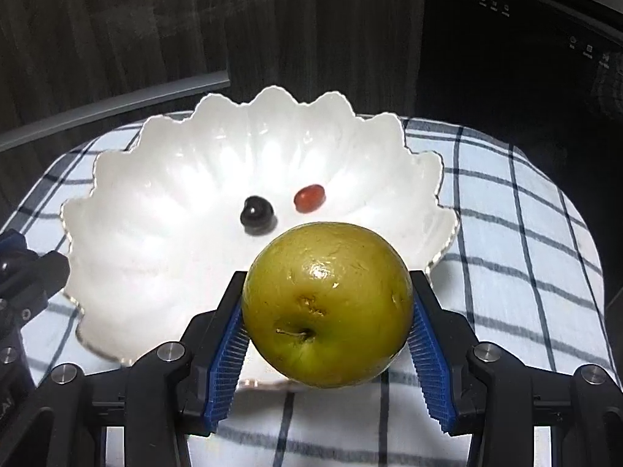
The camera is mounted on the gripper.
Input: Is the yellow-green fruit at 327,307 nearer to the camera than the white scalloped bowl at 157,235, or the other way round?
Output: The yellow-green fruit
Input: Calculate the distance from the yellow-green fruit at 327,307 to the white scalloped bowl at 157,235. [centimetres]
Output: 26.2 centimeters
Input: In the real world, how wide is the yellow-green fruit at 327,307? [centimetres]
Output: 4.3 centimeters
